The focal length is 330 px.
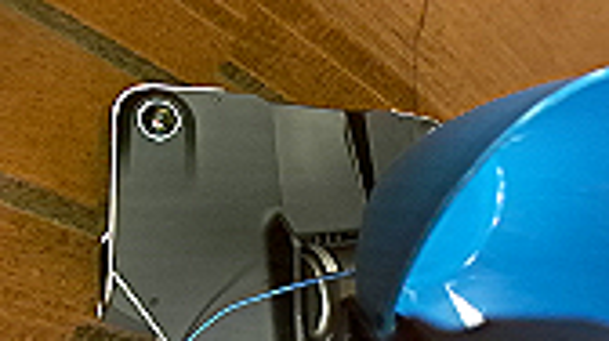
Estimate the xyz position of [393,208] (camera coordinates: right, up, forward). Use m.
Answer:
(0.034, -0.014, 0.125)

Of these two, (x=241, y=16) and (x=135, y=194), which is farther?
(x=241, y=16)

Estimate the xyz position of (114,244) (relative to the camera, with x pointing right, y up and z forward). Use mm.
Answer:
(-234, -91, 404)

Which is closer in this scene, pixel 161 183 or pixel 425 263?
pixel 425 263

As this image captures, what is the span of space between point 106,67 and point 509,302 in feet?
2.647

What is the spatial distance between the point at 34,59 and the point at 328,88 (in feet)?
2.238

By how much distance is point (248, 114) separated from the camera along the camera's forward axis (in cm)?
52.5

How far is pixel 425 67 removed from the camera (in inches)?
46.51

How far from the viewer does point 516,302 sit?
166 mm

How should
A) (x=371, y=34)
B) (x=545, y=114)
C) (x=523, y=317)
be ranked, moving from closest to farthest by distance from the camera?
(x=545, y=114) < (x=523, y=317) < (x=371, y=34)

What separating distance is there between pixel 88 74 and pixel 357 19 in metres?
0.771

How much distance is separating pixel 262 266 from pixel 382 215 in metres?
0.360

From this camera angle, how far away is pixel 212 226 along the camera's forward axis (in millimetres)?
455

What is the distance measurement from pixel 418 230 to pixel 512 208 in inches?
3.73

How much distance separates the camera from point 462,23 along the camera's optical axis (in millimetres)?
1287

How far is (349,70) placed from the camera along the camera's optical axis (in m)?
1.012

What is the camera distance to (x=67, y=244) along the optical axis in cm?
63.1

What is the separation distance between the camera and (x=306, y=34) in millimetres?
957

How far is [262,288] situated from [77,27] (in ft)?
2.191

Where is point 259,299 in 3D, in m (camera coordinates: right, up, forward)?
(-0.060, -0.172, 0.439)

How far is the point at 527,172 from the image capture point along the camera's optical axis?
159mm

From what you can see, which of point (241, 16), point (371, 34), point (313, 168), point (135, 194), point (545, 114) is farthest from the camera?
point (371, 34)

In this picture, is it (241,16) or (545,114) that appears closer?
(545,114)
